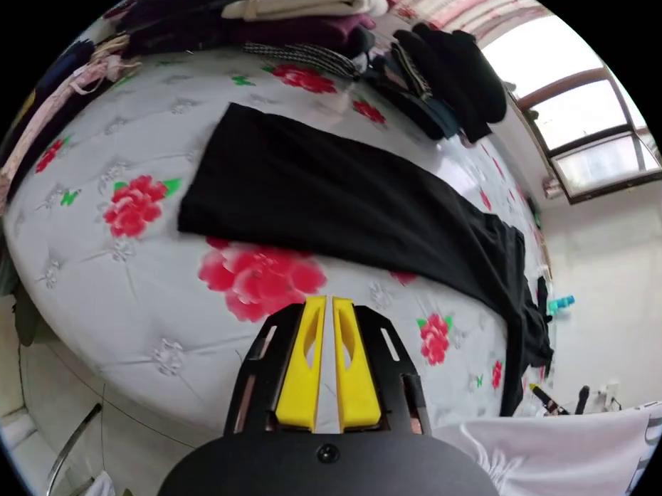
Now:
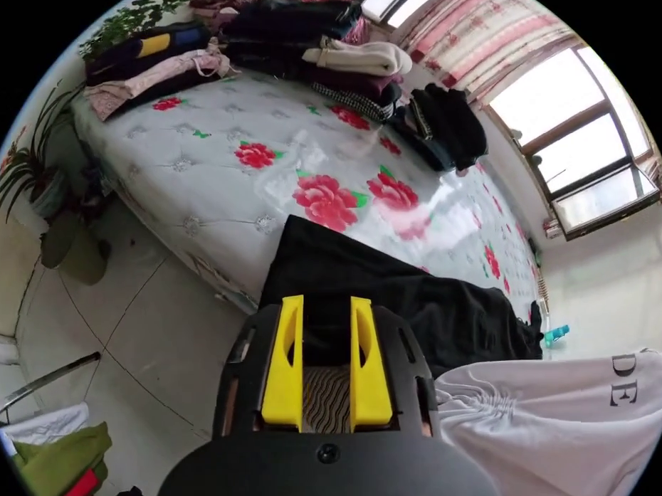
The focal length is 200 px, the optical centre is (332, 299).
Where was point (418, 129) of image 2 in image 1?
[409, 84]
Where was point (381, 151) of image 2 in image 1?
[357, 120]
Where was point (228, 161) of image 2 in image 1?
[99, 238]
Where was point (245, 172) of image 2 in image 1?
[122, 252]
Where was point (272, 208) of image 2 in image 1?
[174, 316]
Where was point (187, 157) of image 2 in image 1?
[58, 251]
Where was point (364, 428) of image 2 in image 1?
on the gripper
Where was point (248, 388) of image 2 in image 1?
on the gripper
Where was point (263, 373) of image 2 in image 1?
on the gripper
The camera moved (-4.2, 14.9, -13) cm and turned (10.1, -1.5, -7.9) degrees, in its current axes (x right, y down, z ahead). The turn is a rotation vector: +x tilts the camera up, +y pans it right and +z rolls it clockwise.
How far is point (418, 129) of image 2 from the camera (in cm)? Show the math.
Match in image 1: (409, 84)
Lens distortion: too large to triangulate
Depth by eye ≈ 42.0 cm
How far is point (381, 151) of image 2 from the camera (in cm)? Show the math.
Match in image 1: (357, 120)
Lens distortion: too large to triangulate
Depth by eye ≈ 43.6 cm
